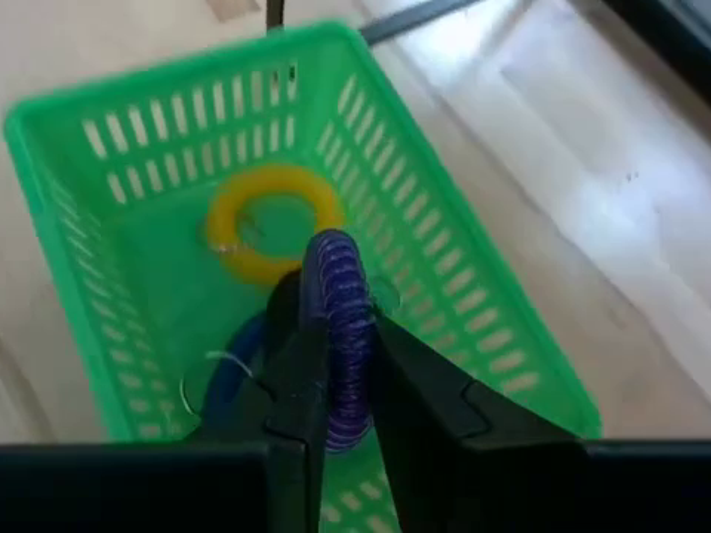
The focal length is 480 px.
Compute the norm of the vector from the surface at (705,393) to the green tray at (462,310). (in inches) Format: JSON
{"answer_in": 5.0}

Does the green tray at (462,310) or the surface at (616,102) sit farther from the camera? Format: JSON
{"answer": "surface at (616,102)"}

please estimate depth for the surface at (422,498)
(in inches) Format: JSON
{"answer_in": 2.9}

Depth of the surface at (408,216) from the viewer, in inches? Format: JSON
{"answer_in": 6.6}

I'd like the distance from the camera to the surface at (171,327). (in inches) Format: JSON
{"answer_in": 6.6}

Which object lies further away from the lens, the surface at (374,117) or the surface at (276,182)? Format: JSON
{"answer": "surface at (276,182)"}

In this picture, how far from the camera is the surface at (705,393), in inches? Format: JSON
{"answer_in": 8.3}

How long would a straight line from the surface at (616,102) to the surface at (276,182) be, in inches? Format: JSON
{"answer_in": 7.4}

